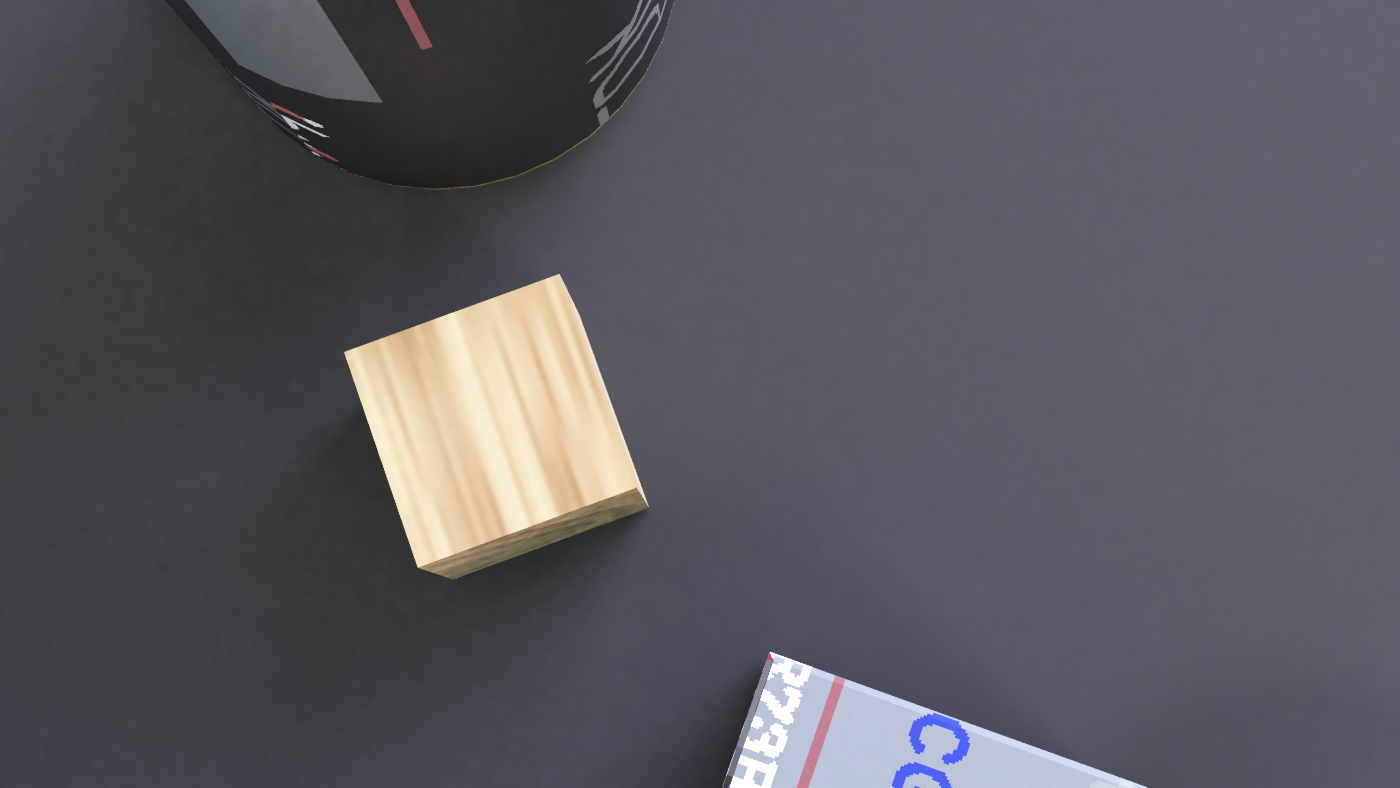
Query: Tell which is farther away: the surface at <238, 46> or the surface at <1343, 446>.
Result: the surface at <1343, 446>
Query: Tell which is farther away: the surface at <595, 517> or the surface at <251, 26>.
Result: the surface at <595, 517>
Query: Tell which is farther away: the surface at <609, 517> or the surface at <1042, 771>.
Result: the surface at <609, 517>
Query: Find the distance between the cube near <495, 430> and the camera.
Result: approximately 246 mm
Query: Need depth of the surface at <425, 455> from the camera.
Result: approximately 246 mm
